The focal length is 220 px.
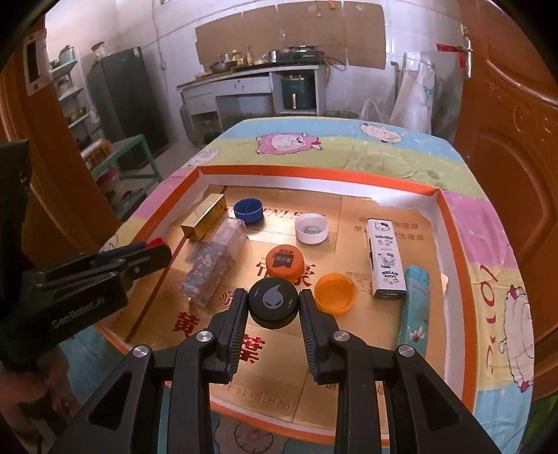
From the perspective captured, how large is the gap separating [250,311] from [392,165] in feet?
0.957

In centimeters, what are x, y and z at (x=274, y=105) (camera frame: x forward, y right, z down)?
(138.7, -0.5, -99.8)

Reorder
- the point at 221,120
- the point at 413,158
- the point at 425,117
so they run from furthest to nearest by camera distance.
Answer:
the point at 221,120
the point at 425,117
the point at 413,158

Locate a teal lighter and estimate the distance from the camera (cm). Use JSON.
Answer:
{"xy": [415, 307], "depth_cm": 12.4}

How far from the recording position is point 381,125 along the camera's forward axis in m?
0.404

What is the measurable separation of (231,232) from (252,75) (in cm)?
159.9

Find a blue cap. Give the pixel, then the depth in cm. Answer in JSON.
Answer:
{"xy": [248, 210], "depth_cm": 22.2}

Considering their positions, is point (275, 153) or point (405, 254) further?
point (275, 153)

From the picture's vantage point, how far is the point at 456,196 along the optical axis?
8.60 inches

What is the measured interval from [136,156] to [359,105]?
2352 millimetres

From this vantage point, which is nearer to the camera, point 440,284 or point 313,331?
point 313,331

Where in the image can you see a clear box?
(215, 265)

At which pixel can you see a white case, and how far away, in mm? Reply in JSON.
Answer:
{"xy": [385, 257], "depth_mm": 155}

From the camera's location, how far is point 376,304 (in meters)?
0.143

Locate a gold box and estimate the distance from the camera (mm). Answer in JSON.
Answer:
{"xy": [204, 222], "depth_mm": 207}

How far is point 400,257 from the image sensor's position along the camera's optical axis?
16.6 cm

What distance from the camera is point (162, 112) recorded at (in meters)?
2.133

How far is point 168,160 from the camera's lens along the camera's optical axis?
2037 millimetres

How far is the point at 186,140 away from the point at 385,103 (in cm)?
228.7

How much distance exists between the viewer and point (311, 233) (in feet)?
0.613

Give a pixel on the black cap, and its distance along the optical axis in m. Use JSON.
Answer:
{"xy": [274, 307], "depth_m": 0.113}

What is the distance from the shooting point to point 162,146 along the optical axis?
2316 mm

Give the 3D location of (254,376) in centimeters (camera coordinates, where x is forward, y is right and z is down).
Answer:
(12.2, -1.4, 9.2)
